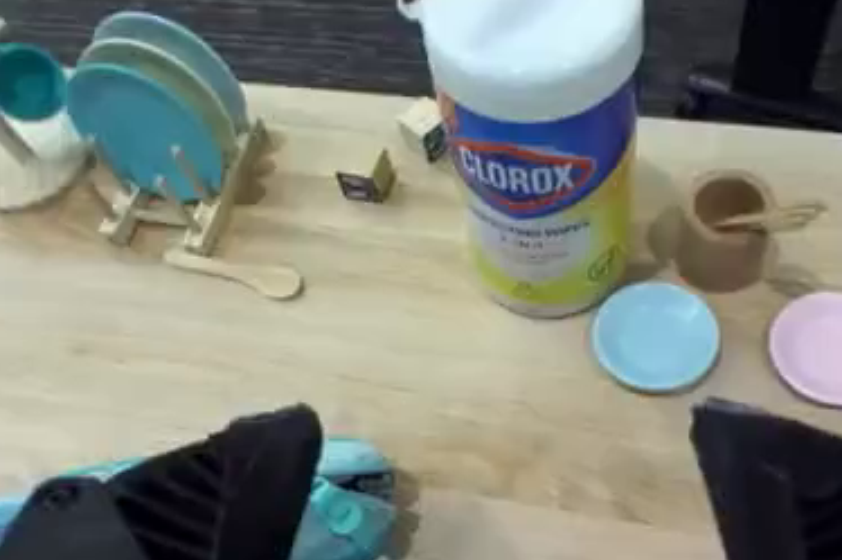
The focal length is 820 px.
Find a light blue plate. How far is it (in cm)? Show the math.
Pixel: (654, 329)
Edge pixels: (593, 337), (719, 337)
Size in pixels = 719 - 593 = 126 px
Physical size ≈ 7.9 cm
Depth = focal length * physical size / size in pixels = 820 * 7.9 / 126 = 51.4 cm
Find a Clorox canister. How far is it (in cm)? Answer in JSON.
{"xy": [532, 34], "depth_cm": 37.8}
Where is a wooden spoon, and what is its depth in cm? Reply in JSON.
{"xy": [269, 277], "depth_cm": 58.8}
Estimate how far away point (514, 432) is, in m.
0.519
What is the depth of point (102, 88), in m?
0.551
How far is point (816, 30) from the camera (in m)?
1.474
